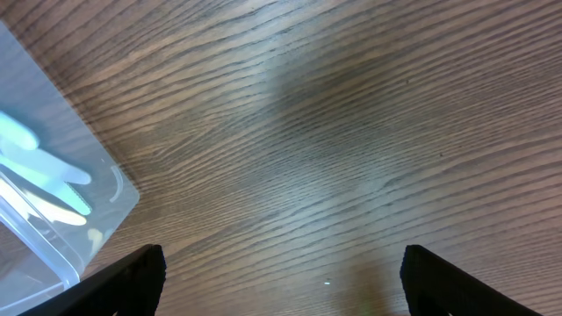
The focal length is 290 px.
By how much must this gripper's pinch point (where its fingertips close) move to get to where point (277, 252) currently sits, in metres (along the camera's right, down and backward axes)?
(-0.001, 0.056, -0.176)

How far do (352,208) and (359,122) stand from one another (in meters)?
0.076

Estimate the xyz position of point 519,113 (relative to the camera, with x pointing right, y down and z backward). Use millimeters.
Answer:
(166, -30, -195)

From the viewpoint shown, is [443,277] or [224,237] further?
[224,237]

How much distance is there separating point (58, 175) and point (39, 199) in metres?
0.033

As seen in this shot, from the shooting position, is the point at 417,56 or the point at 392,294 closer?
the point at 417,56

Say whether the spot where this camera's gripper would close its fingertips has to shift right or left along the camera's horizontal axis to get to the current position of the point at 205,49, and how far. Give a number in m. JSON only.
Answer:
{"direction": "left", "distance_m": 0.051}

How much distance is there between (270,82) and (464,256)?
227mm

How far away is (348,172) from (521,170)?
0.127 metres

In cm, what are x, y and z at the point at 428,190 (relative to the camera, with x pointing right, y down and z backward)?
(12.0, 2.6, -22.6)

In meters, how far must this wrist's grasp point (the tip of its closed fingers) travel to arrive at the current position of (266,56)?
0.147

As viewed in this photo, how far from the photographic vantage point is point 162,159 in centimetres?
24.1

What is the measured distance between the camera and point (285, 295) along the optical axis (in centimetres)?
29.4

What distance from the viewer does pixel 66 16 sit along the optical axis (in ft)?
0.657

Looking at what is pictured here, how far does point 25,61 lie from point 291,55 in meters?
0.206

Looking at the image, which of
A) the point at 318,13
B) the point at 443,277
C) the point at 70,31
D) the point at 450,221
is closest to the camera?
the point at 443,277

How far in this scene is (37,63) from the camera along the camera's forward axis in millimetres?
217

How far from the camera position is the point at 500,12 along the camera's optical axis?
0.172 metres

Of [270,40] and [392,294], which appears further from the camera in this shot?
[392,294]

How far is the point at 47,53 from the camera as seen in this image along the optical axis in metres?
0.213

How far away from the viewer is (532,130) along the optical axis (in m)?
0.198

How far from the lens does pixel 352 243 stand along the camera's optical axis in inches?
10.12

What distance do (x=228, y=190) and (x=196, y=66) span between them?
0.104 metres

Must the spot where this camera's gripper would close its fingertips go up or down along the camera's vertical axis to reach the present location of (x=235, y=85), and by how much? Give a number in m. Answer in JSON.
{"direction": "up", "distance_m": 0.087}

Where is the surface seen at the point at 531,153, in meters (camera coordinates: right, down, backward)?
(0.184, -0.003, -0.205)

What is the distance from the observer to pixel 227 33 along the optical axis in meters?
0.194

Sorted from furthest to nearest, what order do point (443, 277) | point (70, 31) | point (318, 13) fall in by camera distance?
point (70, 31)
point (318, 13)
point (443, 277)
